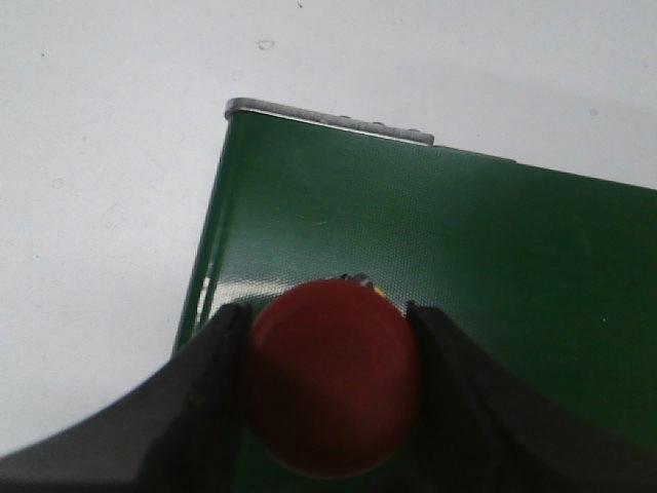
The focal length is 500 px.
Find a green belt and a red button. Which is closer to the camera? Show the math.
Green belt: pixel (493, 267), depth ≈ 18.6 cm
Red button: pixel (335, 381), depth ≈ 10.4 cm
Depths: 10.4 < 18.6
Answer: red button
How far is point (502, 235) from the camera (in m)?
0.188
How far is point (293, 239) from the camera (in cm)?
18.3
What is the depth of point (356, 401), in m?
0.103
